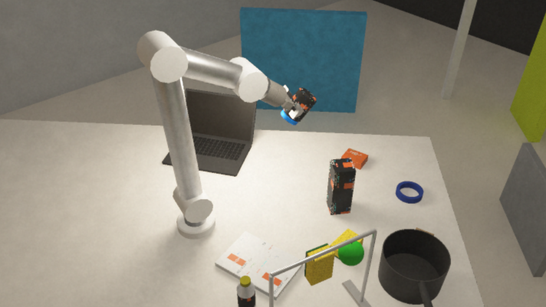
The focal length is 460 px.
what depth is the box near (340, 186) at
a: 1.01 m
b: 2.39 m
c: 1.55 m
Answer: c
which is deeper the ball near (351, 253) or point (57, 150)
a: point (57, 150)
b: the ball near (351, 253)
Answer: a
Any idea how far the ball near (351, 253) is from the box near (340, 186)?
a: 0.45 m
b: 0.71 m
Answer: a
Okay, point (194, 239) versus point (215, 132): which one's closer to the camera?
a: point (215, 132)
b: point (194, 239)
Answer: b
